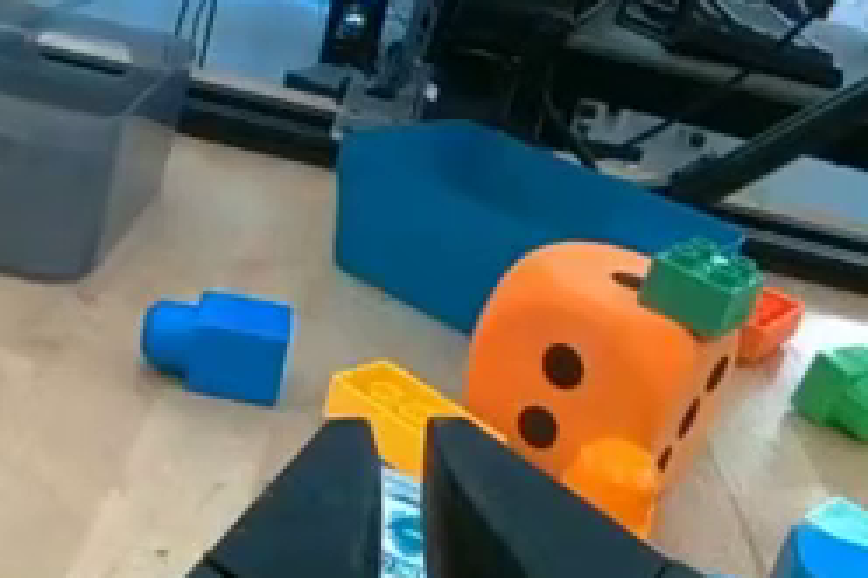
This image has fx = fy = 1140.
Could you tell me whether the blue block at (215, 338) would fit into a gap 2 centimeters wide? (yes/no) No.
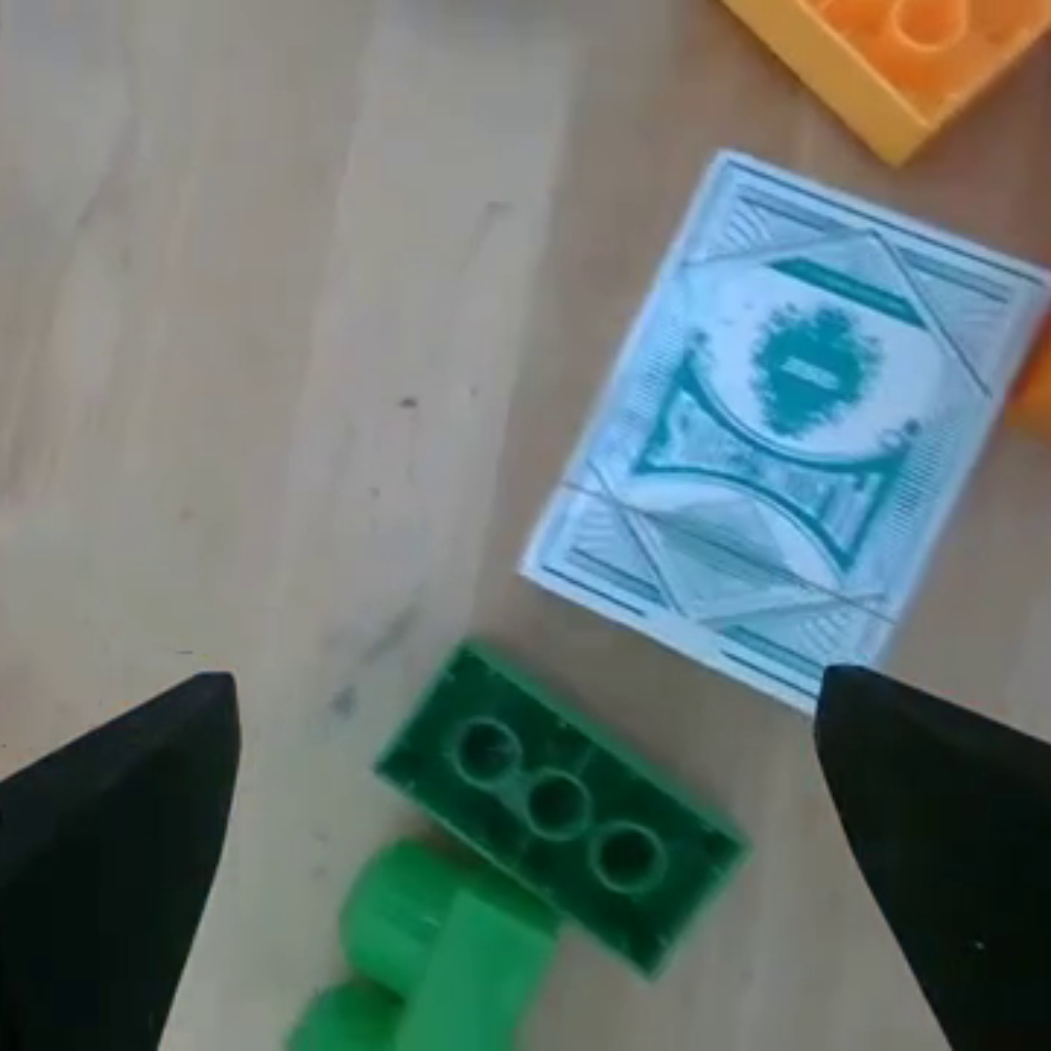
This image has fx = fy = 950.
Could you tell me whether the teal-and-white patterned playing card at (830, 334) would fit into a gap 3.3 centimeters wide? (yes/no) No.
